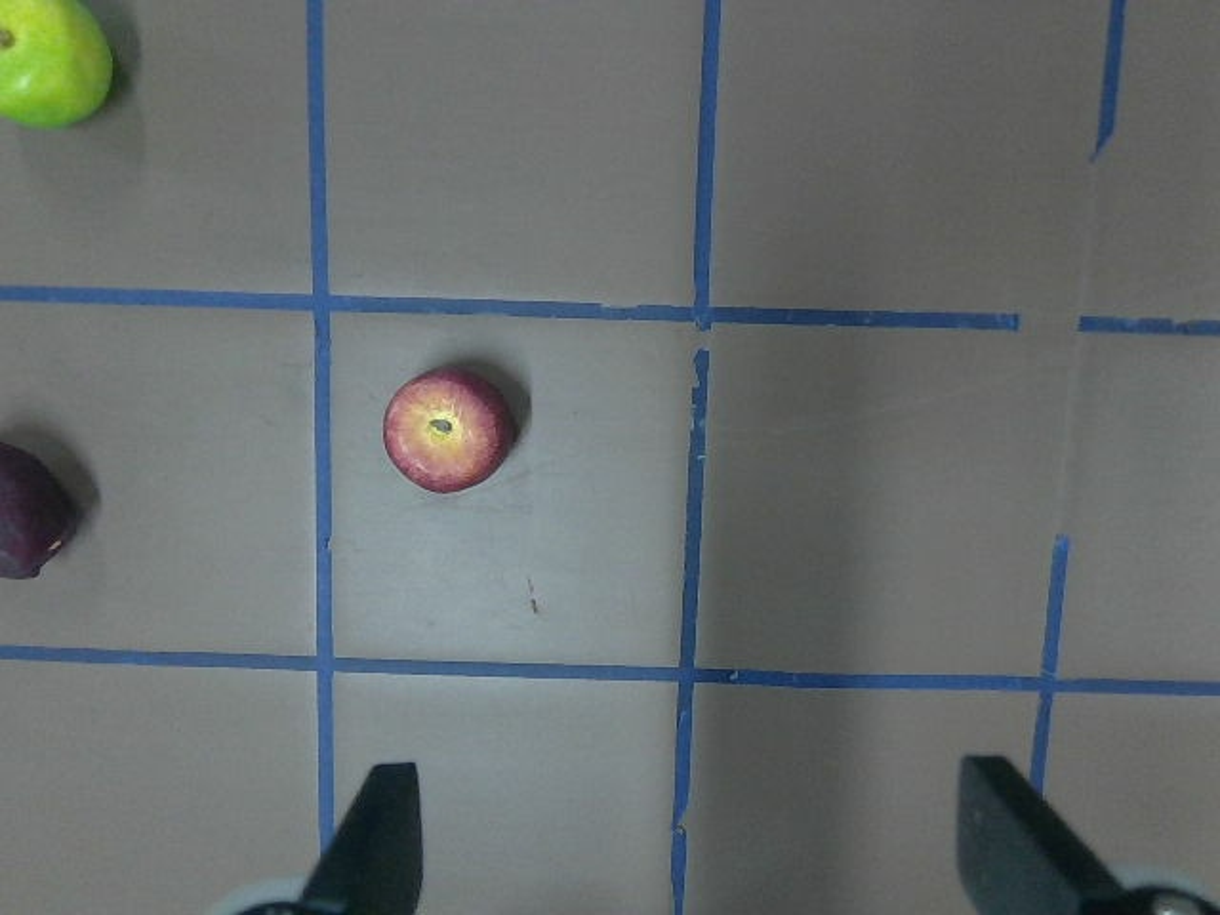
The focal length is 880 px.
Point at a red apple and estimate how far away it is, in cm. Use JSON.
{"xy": [447, 429], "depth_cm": 50.1}
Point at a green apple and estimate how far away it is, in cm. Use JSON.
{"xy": [58, 65], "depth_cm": 47.9}
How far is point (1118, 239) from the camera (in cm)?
54.2
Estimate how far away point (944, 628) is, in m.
0.58
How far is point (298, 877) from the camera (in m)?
0.61
